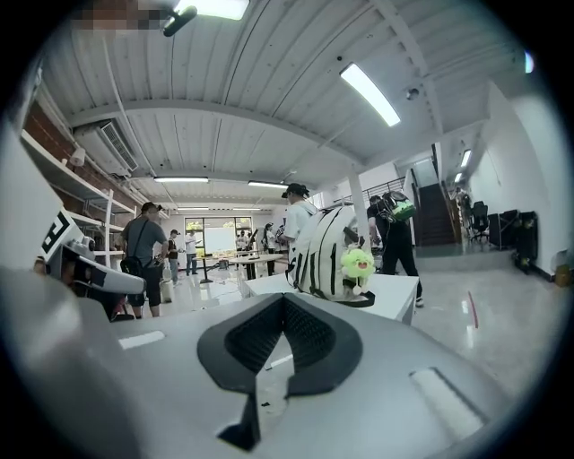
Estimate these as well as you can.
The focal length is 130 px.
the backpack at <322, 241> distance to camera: 54.3 centimeters
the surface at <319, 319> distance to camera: 6.0 centimeters
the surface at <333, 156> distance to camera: 289.4 centimeters
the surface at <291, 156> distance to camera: 285.4 centimeters
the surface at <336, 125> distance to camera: 199.3 centimeters
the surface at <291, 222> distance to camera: 127.0 centimeters
